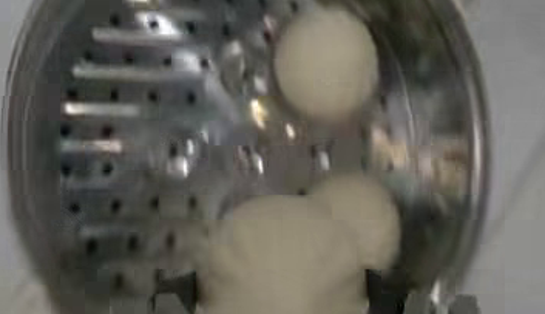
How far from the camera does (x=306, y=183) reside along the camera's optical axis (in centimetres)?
36.2

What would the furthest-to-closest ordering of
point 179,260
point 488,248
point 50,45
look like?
point 488,248, point 179,260, point 50,45

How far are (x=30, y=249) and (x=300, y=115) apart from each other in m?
0.197

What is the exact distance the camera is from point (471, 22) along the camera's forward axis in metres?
0.632

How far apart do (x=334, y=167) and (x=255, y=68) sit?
0.091 metres

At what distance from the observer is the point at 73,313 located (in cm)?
25.5

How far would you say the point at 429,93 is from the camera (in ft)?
1.235

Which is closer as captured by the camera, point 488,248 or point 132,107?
point 132,107

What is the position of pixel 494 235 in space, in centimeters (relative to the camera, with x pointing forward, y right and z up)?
(62.8, 27.3, -9.7)

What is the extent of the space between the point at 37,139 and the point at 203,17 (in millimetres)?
132

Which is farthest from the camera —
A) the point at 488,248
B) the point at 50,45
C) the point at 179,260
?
the point at 488,248

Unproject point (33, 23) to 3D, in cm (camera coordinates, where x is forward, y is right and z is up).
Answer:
(23.2, -11.0, 6.1)

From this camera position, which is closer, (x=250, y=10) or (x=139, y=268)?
(x=139, y=268)

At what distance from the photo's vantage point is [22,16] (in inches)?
16.94

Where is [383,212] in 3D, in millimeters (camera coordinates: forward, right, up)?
(342, 74, -37)

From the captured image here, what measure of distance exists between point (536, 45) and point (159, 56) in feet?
1.807

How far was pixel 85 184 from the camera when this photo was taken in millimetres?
304

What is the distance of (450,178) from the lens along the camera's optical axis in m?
0.361

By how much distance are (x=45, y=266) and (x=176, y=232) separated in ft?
0.306

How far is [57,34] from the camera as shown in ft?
0.979

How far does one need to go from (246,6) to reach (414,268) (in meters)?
0.213

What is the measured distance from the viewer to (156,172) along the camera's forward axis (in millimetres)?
323

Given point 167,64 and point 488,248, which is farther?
point 488,248
